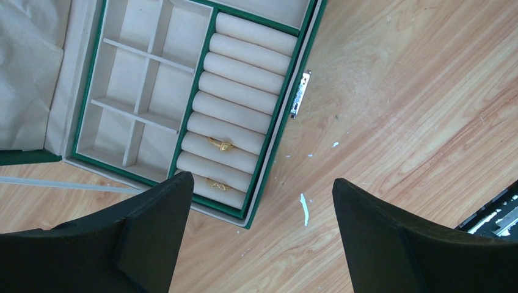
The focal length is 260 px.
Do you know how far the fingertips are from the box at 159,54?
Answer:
14.4 centimetres
